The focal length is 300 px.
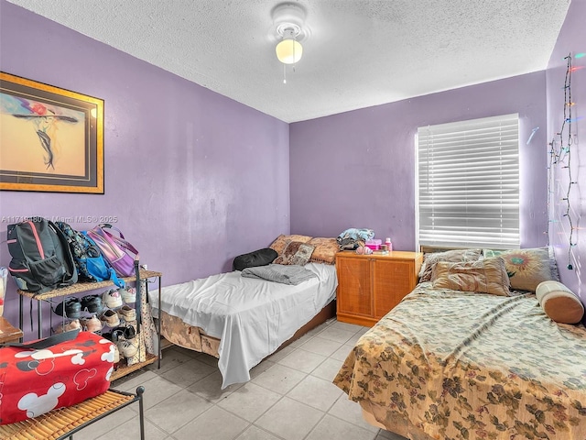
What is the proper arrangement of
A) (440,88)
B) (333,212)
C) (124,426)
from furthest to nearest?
(333,212) > (440,88) > (124,426)

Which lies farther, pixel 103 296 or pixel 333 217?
pixel 333 217

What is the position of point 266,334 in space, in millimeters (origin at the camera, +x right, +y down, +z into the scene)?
(-209, 913, 2432)

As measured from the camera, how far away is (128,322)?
2.40m

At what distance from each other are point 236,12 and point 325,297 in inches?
106

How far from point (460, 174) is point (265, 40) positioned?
8.18 feet

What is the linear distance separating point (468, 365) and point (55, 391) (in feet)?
5.46

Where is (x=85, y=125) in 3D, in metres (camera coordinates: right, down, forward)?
(-1.60, -0.73, 2.34)

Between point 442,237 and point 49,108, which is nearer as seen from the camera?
point 49,108

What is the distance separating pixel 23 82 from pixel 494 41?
3.49 metres

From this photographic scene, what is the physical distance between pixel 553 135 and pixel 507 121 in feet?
1.84

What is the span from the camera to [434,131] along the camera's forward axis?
354 centimetres

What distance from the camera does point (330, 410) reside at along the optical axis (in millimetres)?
1986

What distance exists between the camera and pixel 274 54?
262 cm

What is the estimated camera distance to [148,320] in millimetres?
2533

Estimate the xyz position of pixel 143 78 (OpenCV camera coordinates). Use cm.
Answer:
(-134, -127, 272)

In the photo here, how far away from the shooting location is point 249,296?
8.42 feet

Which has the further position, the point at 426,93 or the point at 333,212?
the point at 333,212

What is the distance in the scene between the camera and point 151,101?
2.80 meters

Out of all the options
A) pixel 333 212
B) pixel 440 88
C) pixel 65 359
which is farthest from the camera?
pixel 333 212

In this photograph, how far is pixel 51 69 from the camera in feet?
7.11

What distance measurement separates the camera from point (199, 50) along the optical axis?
2557 millimetres

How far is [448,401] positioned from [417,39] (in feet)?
8.18
